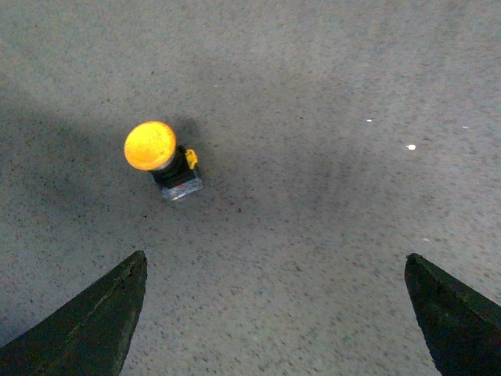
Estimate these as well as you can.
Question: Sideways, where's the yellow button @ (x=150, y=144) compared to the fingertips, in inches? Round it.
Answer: 3 in to the left

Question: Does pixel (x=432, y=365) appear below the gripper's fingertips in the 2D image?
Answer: yes

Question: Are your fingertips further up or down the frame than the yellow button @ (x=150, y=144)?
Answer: down

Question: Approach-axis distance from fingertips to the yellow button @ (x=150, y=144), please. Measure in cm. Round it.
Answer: 13 cm

